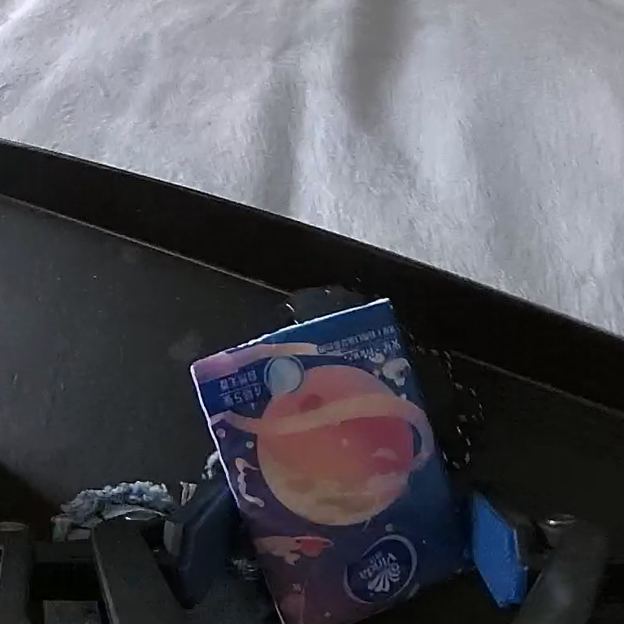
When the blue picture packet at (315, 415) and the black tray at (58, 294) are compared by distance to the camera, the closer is the blue picture packet.
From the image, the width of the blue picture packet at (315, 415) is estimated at 4.1 centimeters.
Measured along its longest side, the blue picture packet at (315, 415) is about 6.1 centimeters.
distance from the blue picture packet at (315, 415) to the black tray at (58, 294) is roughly 12.4 centimeters
